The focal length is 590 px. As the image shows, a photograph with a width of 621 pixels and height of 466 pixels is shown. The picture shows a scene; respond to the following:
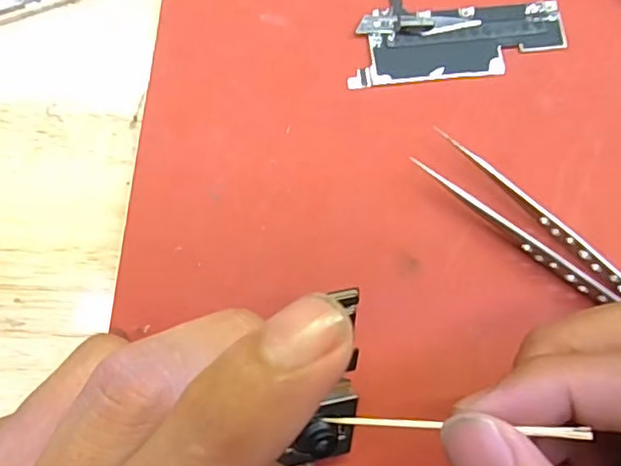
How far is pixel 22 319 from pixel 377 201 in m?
0.114

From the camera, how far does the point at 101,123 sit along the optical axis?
18.4cm

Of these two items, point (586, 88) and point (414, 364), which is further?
point (586, 88)

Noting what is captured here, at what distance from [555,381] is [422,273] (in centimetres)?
6.0

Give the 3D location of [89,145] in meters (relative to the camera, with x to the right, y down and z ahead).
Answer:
(-0.070, -0.028, 0.182)

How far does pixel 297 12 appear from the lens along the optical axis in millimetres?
192

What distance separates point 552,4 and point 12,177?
0.185 meters

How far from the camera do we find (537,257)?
19.2 centimetres

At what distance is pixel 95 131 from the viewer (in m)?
0.183

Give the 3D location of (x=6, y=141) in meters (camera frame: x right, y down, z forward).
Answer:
(-0.094, -0.028, 0.178)

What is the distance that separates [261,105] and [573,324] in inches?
4.24

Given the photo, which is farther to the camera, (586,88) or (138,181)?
(586,88)

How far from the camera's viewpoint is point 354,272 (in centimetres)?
18.4

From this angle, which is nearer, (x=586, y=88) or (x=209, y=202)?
(x=209, y=202)

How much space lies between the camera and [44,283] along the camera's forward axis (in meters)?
0.175

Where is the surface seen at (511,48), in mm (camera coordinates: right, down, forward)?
(67, -61, 201)

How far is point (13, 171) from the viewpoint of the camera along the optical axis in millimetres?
177

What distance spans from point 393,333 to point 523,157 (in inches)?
2.84

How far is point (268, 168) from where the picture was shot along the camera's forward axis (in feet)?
0.603

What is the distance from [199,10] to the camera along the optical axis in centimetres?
18.7

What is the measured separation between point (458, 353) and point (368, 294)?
33 millimetres
